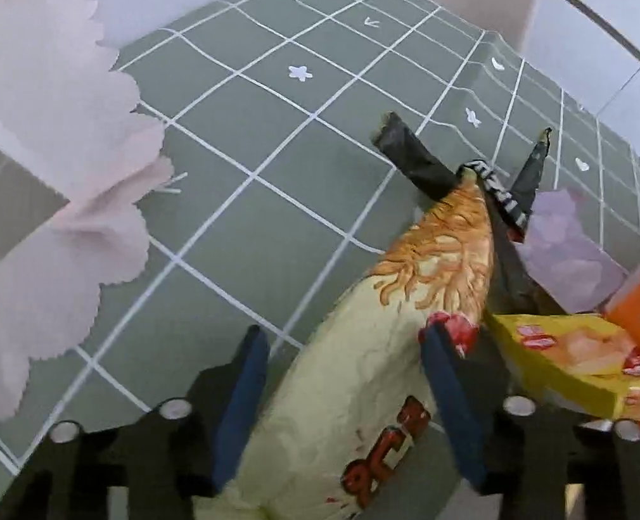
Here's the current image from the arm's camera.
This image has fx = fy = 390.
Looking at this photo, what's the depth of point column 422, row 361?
111 mm
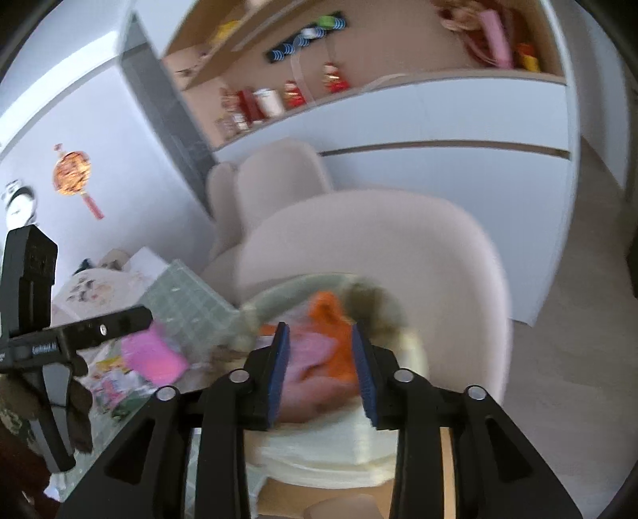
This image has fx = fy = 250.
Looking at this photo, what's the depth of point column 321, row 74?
858 mm
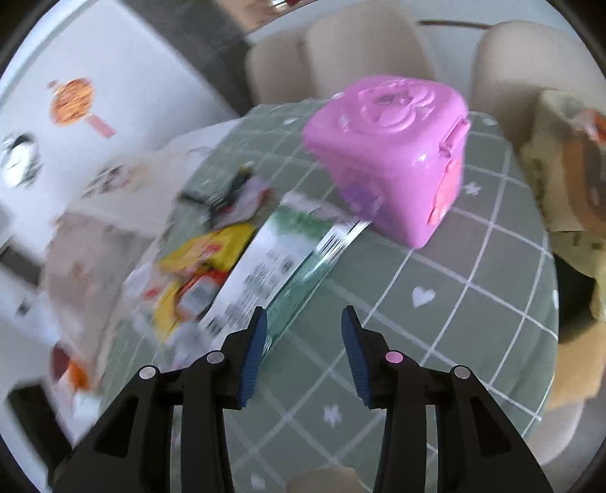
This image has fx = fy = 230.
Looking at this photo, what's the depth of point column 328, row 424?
127 mm
